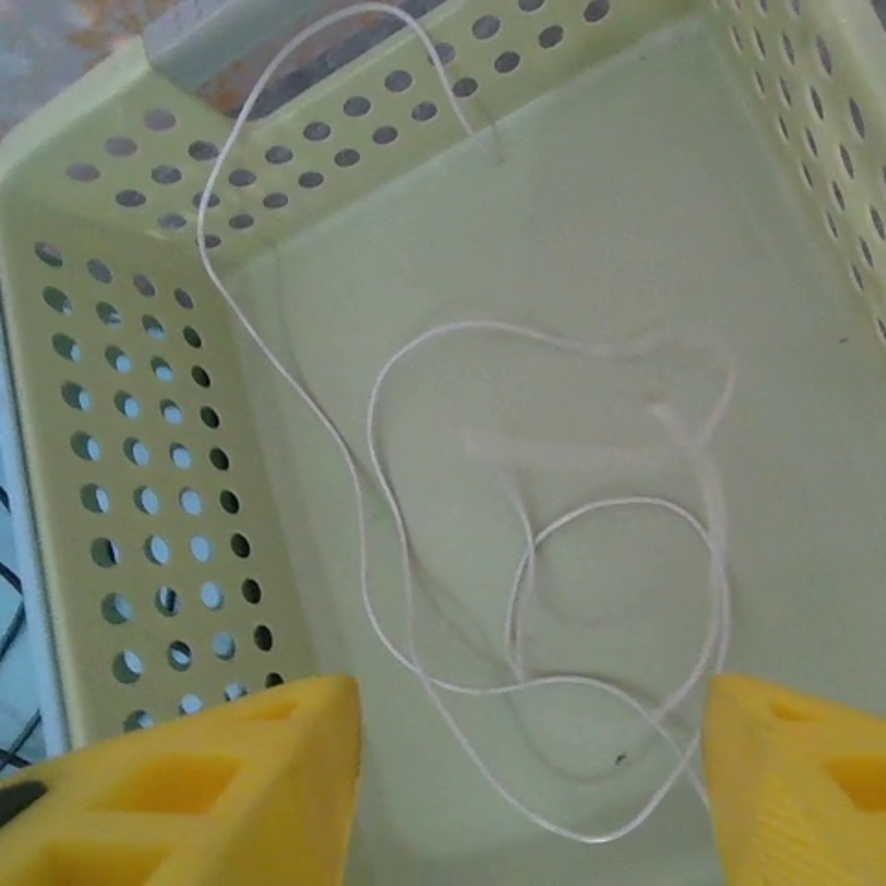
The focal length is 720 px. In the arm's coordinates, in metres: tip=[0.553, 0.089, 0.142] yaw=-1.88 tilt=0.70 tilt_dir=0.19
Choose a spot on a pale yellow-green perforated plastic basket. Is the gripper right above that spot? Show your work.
Pale yellow-green perforated plastic basket: at (728, 167)
Spot straight below the gripper: (687, 623)
Gap right in the picture ~ 0.017 m
Gap up in the picture ~ 0.128 m
Picture right, in the arm's axes = (cos(yaw), sin(yaw)) = (cos(-1.88), sin(-1.88)) = (-0.304, -0.953)
Picture up, in the arm's axes = (-sin(yaw), cos(yaw)) = (0.953, -0.304)
Move = gap right * picture right + gap up * picture up = 0.017 * (-0.304, -0.953) + 0.128 * (0.953, -0.304) = (0.117, -0.055) m
Goal = tip + move = (0.553, 0.089) + (0.117, -0.055) = (0.670, 0.034) m
Distance to move = sqrt(0.117**2 + (-0.055)**2) = 0.129 m
Lined up (within 0.02 m)? 0.129 >= 0.02, so no
